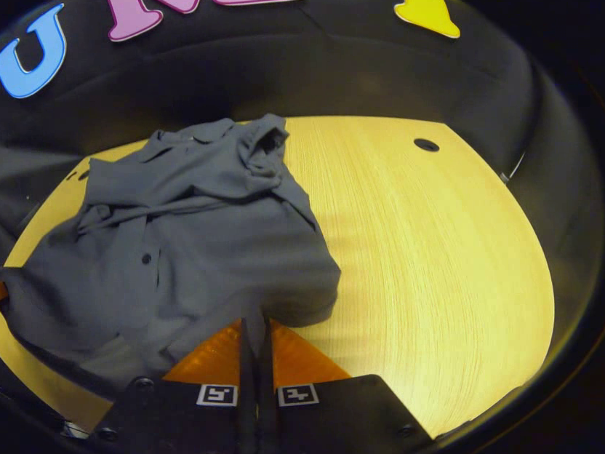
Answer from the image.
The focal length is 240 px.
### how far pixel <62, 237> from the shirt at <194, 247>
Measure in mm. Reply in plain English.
About 261 mm, straight-line.

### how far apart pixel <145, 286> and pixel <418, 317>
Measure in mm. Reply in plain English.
They're about 294 mm apart.

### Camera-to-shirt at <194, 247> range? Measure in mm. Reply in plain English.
Depth: 255 mm.

